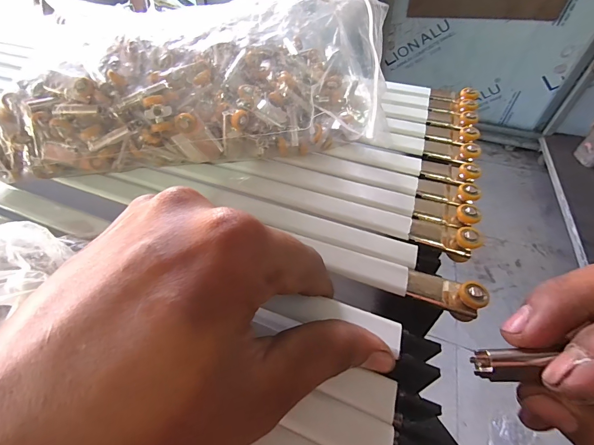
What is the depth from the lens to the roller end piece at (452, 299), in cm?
15.6
